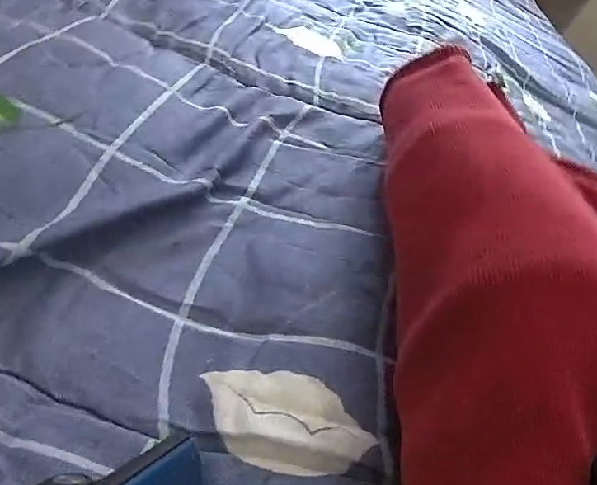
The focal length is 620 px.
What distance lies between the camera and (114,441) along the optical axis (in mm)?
151

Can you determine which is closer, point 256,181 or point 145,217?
point 145,217

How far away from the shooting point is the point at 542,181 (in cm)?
19.0

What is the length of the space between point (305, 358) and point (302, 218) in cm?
7.6

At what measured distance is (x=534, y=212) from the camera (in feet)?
0.576

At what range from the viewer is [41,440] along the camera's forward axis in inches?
5.50

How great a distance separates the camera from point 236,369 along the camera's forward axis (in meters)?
0.185

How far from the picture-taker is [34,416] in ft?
0.471

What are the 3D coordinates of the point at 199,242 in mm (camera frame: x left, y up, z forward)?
(36, 0, 222)

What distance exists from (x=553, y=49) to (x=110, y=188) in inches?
31.07

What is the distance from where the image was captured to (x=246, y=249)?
22.9cm

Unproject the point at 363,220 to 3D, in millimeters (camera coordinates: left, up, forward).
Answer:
(-28, 10, 269)

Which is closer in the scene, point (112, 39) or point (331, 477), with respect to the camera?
point (331, 477)

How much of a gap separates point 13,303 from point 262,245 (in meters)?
0.099

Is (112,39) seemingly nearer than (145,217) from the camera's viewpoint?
No

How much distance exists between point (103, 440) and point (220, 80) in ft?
0.717

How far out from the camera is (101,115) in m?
0.244

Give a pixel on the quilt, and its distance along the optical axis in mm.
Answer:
(45, 237), 185 mm
